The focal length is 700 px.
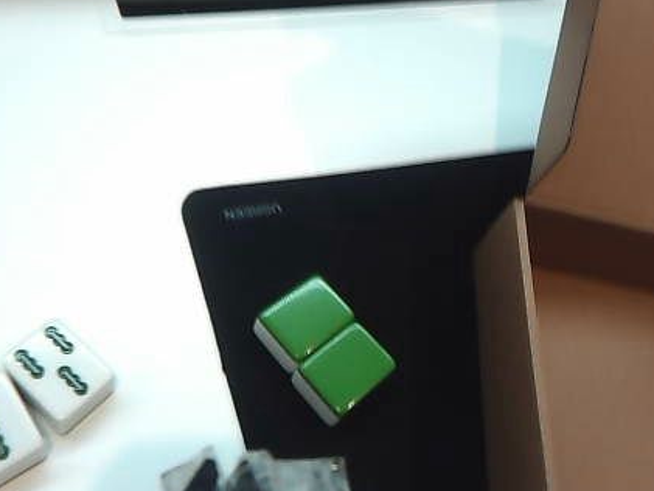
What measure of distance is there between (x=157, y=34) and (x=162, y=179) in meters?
0.128

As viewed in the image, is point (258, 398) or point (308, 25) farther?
point (308, 25)

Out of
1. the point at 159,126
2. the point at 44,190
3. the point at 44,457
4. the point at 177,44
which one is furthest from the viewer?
the point at 177,44

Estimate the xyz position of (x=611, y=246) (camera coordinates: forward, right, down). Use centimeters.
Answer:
(43.0, 16.9, 0.0)

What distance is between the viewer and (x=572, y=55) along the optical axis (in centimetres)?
41.1

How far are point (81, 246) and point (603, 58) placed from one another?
1.036 feet

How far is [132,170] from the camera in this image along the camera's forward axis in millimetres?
421

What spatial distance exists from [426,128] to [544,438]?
0.820 ft

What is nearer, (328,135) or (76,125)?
(76,125)

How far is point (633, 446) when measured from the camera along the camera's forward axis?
40.5cm

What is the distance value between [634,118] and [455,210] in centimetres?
11.8

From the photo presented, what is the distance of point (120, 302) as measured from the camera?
1.227 feet

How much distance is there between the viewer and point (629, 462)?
400 millimetres

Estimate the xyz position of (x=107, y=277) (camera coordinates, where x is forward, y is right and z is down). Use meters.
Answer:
(0.380, -0.119, 0.017)

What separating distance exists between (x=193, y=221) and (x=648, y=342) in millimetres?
286

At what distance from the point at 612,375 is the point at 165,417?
25.8 centimetres

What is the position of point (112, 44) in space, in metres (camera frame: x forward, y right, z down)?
(0.471, -0.147, -0.138)

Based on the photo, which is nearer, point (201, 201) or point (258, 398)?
point (258, 398)

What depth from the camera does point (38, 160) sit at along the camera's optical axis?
1.336 feet

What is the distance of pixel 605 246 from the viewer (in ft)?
1.413

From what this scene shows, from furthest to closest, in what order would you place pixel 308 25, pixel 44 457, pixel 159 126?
pixel 308 25
pixel 159 126
pixel 44 457

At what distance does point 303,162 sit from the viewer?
0.459 m

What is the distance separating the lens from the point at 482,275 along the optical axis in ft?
1.394
